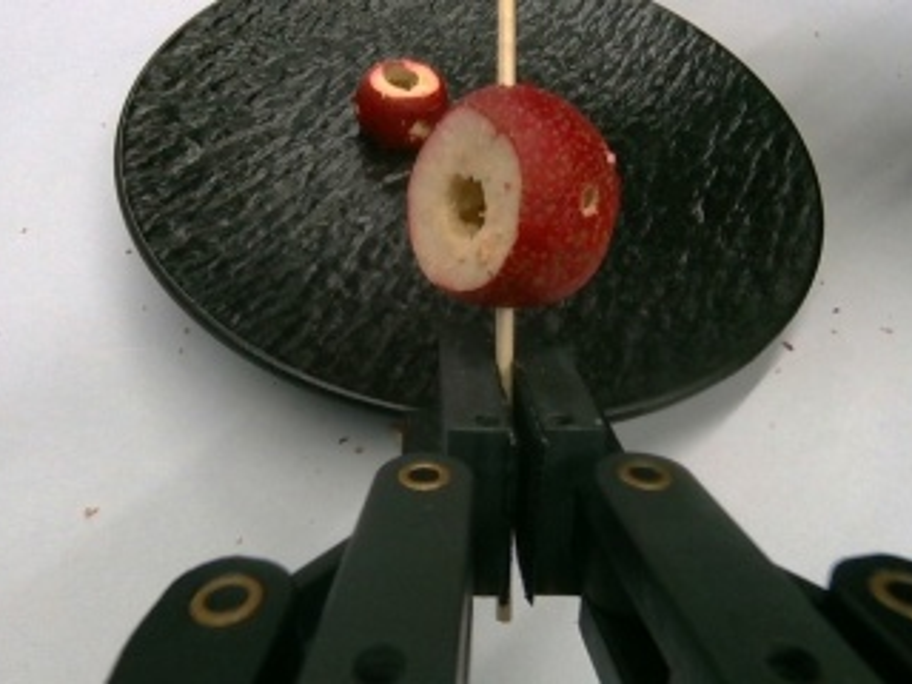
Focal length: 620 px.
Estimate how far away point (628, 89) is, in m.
0.22
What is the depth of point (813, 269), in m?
0.16
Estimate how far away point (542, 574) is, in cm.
7.6
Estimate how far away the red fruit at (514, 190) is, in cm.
7.6
